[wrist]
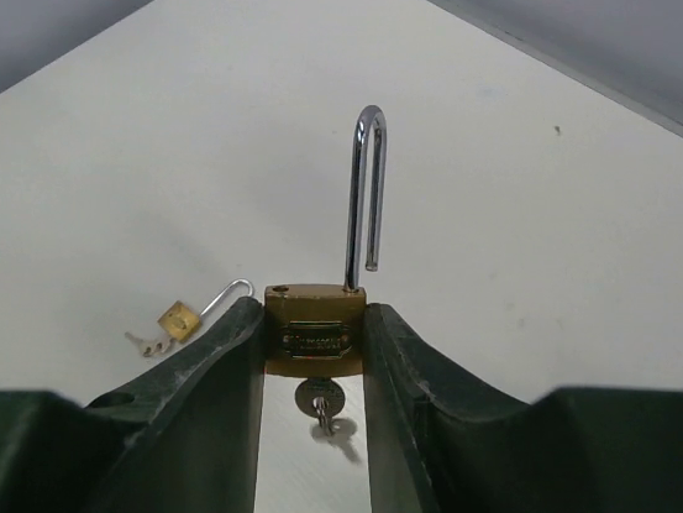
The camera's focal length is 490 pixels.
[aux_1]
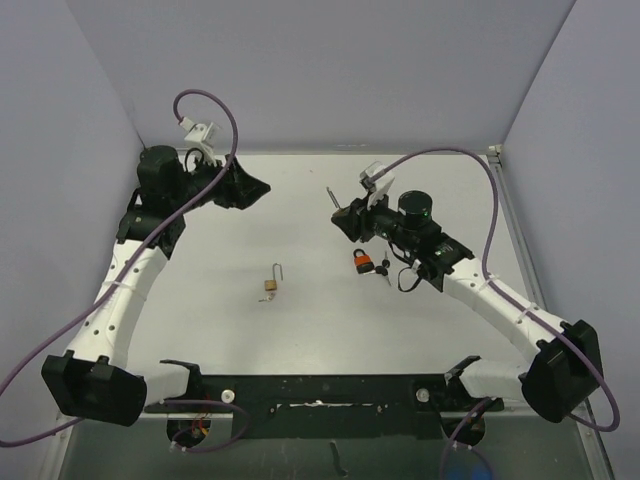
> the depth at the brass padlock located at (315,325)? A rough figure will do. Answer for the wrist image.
140 millimetres
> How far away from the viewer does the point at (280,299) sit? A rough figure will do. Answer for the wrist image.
139 millimetres
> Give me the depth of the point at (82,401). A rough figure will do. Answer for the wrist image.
396 millimetres
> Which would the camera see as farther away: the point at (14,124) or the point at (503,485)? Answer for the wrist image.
the point at (14,124)
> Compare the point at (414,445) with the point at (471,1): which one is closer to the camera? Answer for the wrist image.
the point at (414,445)
